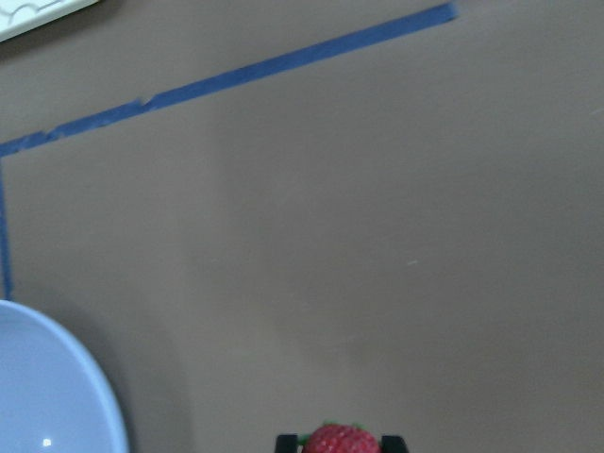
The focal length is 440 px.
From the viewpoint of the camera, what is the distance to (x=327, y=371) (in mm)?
236

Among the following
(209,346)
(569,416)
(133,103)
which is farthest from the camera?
(133,103)

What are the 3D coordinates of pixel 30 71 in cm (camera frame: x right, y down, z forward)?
(-19.2, -10.9, 30.6)

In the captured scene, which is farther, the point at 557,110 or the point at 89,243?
the point at 89,243

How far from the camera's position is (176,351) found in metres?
0.262

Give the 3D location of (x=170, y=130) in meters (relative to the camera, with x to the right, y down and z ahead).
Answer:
(-0.082, -0.059, 0.271)

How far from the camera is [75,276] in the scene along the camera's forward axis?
0.286 m

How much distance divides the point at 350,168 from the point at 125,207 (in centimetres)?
14.7

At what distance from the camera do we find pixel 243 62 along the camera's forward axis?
25.9 centimetres

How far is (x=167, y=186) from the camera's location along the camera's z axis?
10.63 inches

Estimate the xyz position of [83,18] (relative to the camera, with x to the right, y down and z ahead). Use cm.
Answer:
(-14.9, -14.0, 29.4)

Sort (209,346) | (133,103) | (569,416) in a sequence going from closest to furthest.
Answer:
(569,416) < (209,346) < (133,103)

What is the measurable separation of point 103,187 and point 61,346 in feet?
0.344

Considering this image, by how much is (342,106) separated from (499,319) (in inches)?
5.39

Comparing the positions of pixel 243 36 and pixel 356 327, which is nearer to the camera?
pixel 356 327

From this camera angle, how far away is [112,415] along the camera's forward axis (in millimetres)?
250

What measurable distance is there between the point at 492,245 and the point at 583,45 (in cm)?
10.4

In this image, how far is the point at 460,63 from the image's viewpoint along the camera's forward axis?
22.3cm

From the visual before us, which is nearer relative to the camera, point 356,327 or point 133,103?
point 356,327

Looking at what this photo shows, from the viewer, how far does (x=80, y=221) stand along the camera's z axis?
0.288 meters

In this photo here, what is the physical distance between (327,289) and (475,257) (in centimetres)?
7.7

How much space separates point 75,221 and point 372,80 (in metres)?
0.209

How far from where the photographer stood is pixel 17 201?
0.305 m
